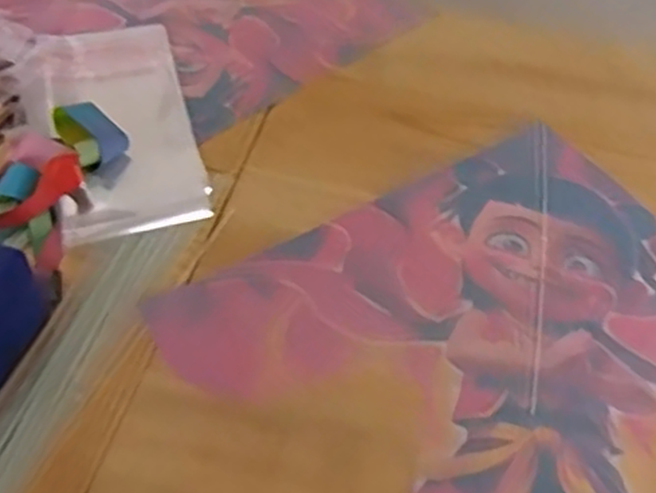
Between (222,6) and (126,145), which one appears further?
(222,6)

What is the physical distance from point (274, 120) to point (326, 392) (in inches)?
13.80

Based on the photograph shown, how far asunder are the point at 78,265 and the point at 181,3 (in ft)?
1.480

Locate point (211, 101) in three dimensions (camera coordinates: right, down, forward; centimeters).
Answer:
(-13.9, -17.4, 94.3)

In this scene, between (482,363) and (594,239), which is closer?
(482,363)

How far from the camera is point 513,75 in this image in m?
0.988

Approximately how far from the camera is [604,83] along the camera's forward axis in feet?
3.310

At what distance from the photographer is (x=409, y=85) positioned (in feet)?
3.124

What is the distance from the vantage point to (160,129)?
2.915 ft

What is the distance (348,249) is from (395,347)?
0.122 m

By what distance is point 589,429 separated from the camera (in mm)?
697

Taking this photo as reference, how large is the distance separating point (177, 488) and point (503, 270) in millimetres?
366

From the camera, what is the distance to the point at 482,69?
98.8 centimetres

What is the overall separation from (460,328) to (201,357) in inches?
9.46

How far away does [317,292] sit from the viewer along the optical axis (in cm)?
78.0

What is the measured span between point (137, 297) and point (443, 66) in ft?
1.562

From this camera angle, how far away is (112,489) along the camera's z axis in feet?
2.139

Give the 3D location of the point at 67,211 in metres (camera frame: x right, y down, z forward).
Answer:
(-0.257, -0.036, 0.798)

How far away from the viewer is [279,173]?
2.872 ft

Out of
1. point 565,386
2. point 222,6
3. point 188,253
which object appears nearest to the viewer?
point 565,386

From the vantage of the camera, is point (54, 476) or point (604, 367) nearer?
point (54, 476)

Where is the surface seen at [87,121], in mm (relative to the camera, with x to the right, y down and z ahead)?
(-265, -139, 879)

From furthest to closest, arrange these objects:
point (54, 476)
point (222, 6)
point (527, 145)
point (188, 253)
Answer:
point (222, 6) → point (527, 145) → point (188, 253) → point (54, 476)
